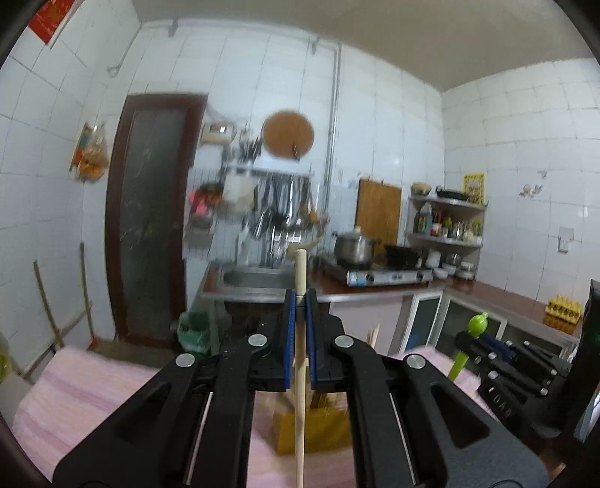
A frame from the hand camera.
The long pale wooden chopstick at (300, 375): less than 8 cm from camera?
no
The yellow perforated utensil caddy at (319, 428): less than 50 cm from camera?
yes
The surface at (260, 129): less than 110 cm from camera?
no
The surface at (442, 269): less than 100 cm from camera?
no
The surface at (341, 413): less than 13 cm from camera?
no
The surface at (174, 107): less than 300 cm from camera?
yes
